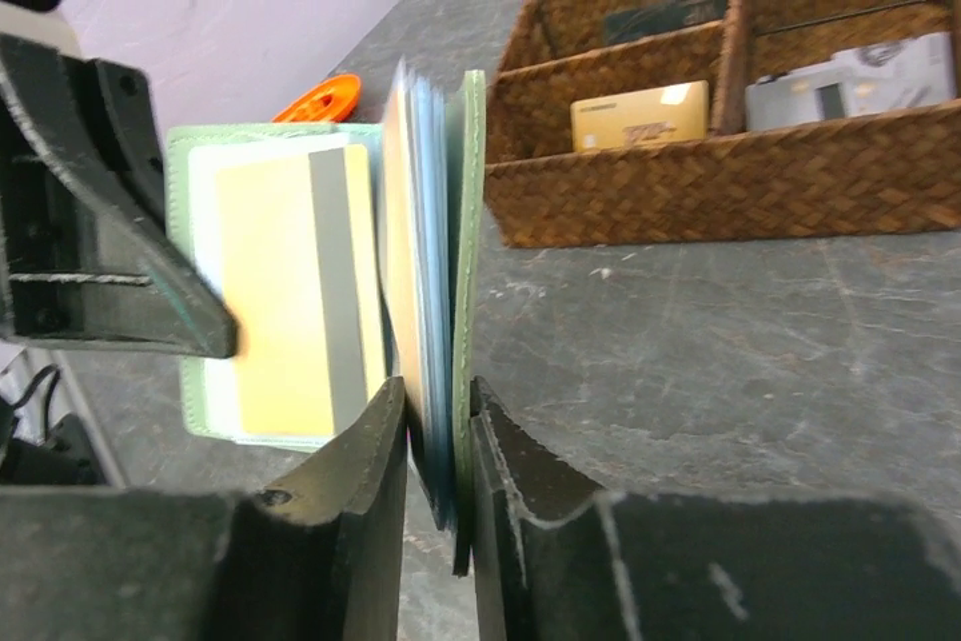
- the tan-orange credit card seen at [652, 116] lateral offset from the gripper axis: Right: 5.4 inches
- forward distance from fingertips along the tool axis to the tan-orange credit card seen at [652, 116]: 10.1 inches
- the wicker basket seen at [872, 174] left/right of gripper: Right
- the wicker basket approach depth from the jaw tips: 5.5 inches
